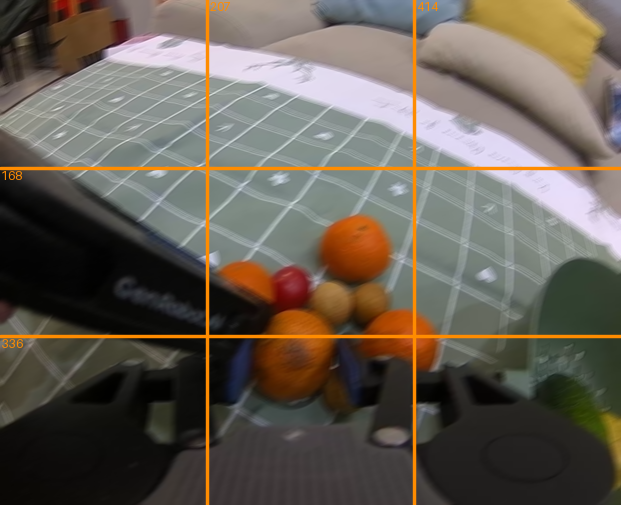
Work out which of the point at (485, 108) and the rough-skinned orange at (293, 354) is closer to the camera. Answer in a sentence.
Of the point at (485, 108) and the rough-skinned orange at (293, 354), the camera is closer to the rough-skinned orange at (293, 354).
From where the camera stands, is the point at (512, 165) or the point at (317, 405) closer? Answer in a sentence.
From the camera's viewpoint, the closer of the point at (512, 165) and the point at (317, 405) is the point at (317, 405).
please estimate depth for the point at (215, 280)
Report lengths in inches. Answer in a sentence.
In camera coordinates, the point at (215, 280) has a depth of 2.9 inches.
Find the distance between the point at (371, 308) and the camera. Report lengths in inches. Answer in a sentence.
The distance from the camera to the point at (371, 308) comes out to 7.5 inches.
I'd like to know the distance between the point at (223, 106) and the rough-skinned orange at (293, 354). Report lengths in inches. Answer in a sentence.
The point at (223, 106) and the rough-skinned orange at (293, 354) sit about 12.9 inches from each other.
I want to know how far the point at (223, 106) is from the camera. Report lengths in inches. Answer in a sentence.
The camera is separated from the point at (223, 106) by 14.1 inches.
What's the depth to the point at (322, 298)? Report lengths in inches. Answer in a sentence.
The distance between the lens and the point at (322, 298) is 7.4 inches.
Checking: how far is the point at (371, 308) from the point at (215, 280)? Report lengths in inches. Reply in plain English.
Straight-line distance, the point at (371, 308) to the point at (215, 280): 5.2 inches.
